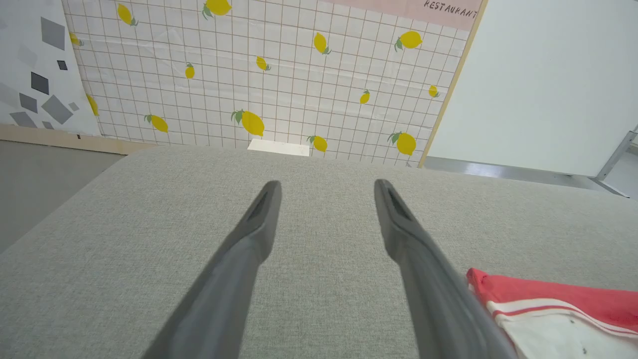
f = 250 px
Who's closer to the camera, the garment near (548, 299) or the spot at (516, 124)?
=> the garment near (548, 299)
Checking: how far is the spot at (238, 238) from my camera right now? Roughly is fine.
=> ~8 cm
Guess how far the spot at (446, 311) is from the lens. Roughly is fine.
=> ~6 cm
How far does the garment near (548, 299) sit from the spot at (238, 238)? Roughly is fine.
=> ~27 cm
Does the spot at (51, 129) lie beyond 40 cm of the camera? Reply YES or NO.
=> YES
